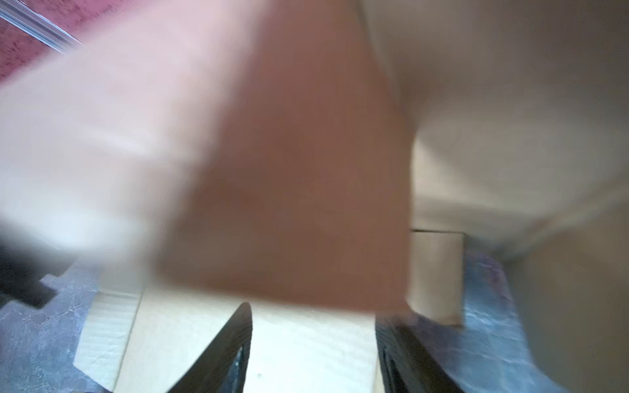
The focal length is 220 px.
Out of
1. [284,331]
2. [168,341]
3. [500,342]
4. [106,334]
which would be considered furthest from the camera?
[106,334]

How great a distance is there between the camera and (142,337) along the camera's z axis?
24.3 centimetres

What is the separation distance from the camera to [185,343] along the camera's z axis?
21.5cm

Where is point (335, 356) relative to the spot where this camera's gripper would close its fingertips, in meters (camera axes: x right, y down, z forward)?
(0.019, 0.060, 0.063)

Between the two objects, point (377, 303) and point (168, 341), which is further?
point (168, 341)

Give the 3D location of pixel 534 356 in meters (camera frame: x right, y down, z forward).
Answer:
(0.121, 0.084, 0.119)

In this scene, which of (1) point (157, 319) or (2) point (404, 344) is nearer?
(2) point (404, 344)

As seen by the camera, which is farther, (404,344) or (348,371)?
(348,371)

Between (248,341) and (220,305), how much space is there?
0.454ft

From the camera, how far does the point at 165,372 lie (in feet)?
0.71

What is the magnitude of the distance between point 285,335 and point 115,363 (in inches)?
8.94

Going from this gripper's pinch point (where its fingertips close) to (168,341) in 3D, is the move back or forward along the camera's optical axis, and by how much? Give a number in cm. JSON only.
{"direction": "forward", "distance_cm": 13.0}

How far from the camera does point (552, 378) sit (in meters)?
0.12

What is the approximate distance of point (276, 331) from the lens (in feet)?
0.59

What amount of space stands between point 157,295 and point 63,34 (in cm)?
66.6

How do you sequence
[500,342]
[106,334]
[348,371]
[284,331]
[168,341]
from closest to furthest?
1. [500,342]
2. [348,371]
3. [284,331]
4. [168,341]
5. [106,334]

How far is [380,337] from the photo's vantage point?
9.0 cm

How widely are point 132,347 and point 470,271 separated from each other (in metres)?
0.34

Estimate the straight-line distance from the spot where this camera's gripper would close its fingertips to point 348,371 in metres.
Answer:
0.09

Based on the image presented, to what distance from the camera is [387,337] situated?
0.08 metres

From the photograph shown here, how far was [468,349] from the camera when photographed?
131 millimetres

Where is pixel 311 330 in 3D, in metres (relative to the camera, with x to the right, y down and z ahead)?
(0.000, 0.100, 0.169)

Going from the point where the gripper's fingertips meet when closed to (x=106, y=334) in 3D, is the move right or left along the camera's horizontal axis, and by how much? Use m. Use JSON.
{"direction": "left", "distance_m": 0.249}

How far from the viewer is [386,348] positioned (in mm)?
82

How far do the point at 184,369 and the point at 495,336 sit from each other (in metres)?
0.25

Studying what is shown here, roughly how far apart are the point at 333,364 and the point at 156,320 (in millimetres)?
203

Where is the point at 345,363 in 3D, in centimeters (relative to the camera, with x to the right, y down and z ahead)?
(2.4, 11.3, 15.4)
